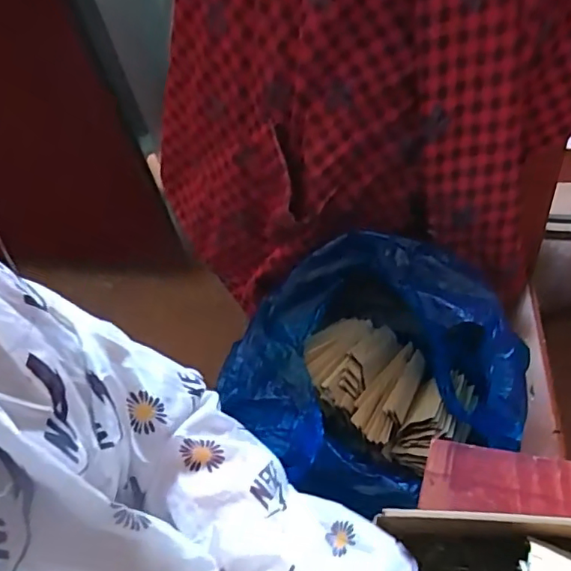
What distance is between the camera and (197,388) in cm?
37.1

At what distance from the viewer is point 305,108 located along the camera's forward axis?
0.662 meters

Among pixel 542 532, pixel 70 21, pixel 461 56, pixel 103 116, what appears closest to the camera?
pixel 542 532

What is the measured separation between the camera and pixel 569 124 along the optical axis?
64.0cm

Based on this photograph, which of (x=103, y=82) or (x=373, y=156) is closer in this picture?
(x=373, y=156)

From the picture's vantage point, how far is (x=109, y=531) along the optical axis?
0.232 meters

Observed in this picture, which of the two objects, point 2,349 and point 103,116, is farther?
point 103,116

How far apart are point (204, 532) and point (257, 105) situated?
20.55 inches

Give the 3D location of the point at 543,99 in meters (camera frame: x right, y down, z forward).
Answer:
(0.290, -0.204, 0.599)

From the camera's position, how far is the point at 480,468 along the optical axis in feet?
1.456

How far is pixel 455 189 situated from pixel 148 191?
889 millimetres

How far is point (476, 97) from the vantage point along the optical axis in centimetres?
58.5

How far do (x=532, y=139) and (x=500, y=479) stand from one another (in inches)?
16.01

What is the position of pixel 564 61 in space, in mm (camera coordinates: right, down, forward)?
(309, -242, 593)

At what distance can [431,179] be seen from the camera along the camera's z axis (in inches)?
24.93

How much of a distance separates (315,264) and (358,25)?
25.3cm

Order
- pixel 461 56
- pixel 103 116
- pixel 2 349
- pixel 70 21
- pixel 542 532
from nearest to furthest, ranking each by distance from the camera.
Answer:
pixel 2 349 < pixel 542 532 < pixel 461 56 < pixel 70 21 < pixel 103 116

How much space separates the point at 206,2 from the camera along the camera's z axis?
26.27 inches

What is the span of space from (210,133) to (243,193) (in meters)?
0.086

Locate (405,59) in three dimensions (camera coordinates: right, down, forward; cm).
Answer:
(13.7, -24.1, 62.1)

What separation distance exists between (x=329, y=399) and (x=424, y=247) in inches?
7.99

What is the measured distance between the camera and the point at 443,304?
0.517 metres
